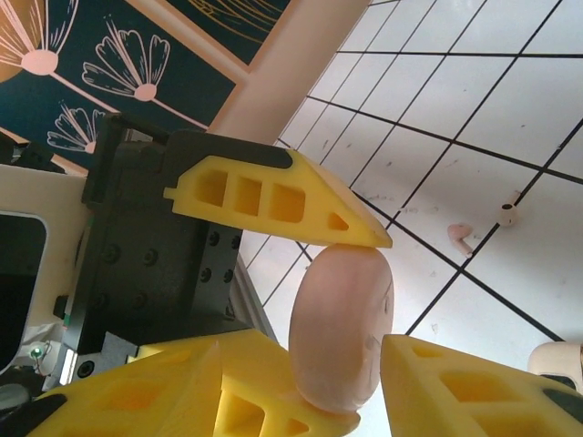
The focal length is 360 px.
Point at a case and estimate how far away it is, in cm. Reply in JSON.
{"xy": [339, 309], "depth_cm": 9.0}
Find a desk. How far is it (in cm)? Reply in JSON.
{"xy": [510, 82], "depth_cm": 34.0}
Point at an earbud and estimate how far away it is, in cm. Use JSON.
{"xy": [504, 215], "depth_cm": 27.5}
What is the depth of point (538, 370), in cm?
20.6
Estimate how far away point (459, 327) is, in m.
0.275
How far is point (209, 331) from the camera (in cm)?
13.7
